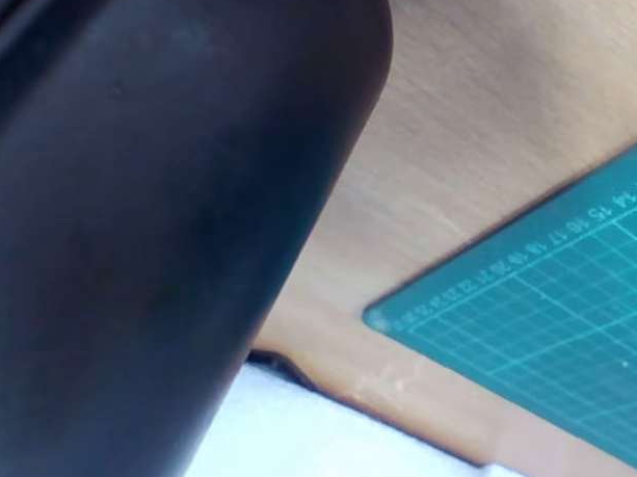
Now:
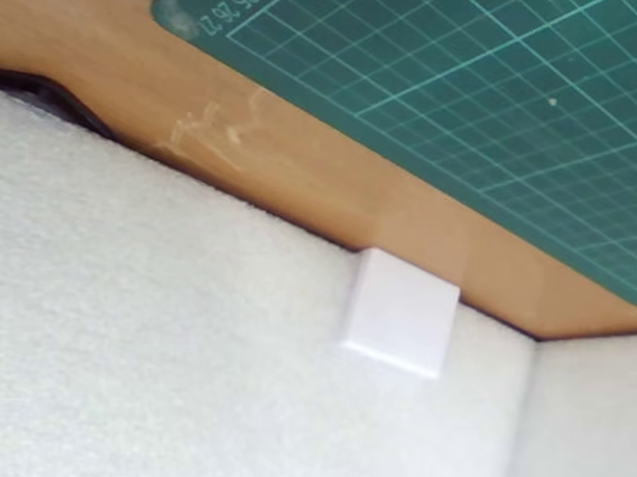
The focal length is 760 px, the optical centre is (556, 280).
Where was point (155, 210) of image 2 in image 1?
[341, 441]
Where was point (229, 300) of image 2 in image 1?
out of view
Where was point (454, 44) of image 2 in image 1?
[557, 332]
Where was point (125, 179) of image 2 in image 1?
[322, 419]
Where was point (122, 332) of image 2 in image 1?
out of view
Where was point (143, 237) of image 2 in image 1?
[332, 462]
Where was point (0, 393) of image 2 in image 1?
out of view
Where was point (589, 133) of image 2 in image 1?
out of view
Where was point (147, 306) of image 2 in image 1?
out of view
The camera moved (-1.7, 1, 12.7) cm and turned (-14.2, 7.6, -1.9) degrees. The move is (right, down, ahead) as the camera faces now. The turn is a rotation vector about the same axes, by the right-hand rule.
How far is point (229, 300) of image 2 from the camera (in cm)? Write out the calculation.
Same point in image 1: out of view, so can't triangulate
Estimated depth ≈ 42.0 cm
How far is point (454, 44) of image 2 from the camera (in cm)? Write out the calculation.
Same point in image 1: (557, 332)
Lens distortion: small
Without the rotation = (557, 332) rotated by (14.2, -7.6, 1.9) degrees = (456, 140)
Shift in y = 140 - 44 = 96 px
Pixels from centre = 140 - 280 = -140 px
Depth = (focal length × move down - pixels from centre × move ahead) / shift = (760 × 1 - (-140) × 12.7) / 96 = (760 - (-1778)) / 96 = 2538 / 96 = 26.4 cm
